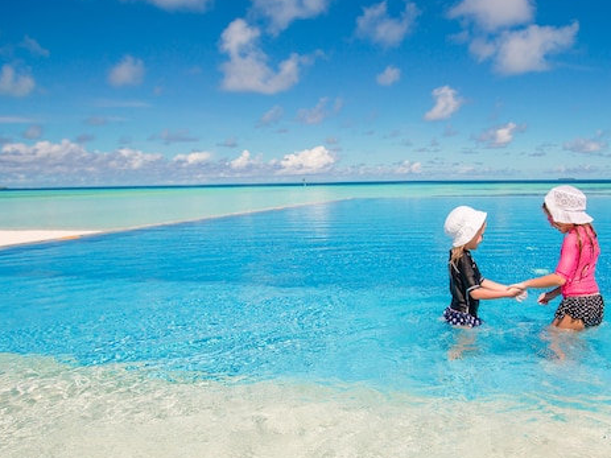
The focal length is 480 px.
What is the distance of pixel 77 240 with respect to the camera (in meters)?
20.7

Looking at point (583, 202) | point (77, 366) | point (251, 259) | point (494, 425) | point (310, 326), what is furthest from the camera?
point (251, 259)

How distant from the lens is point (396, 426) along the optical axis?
456 centimetres

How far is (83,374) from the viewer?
6.43 metres

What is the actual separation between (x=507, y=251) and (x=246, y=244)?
31.2ft

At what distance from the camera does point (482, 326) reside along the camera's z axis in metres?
7.37

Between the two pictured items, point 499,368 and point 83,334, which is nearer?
point 499,368

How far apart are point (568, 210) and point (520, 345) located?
2.03 meters

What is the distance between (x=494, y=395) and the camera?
199 inches

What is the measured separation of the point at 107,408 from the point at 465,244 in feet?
14.6

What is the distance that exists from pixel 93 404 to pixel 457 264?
14.8 feet

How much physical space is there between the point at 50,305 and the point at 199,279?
3.38 metres

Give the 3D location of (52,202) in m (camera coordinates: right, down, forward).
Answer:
(-35.36, -3.66, 71.52)

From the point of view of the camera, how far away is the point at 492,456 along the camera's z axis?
12.9 ft

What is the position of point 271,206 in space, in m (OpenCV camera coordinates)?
(-3.09, -2.06, 45.36)

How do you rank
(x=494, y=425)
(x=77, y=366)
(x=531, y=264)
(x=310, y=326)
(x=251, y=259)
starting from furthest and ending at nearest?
(x=251, y=259), (x=531, y=264), (x=310, y=326), (x=77, y=366), (x=494, y=425)

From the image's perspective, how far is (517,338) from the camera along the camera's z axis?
6756 millimetres

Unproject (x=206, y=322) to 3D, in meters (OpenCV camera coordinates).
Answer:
(-1.70, 1.64, 8.59)

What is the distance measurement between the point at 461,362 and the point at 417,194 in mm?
70169

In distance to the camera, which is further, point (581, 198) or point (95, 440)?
point (581, 198)

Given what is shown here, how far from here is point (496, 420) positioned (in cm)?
453

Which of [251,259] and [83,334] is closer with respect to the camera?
[83,334]

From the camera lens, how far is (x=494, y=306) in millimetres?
8666
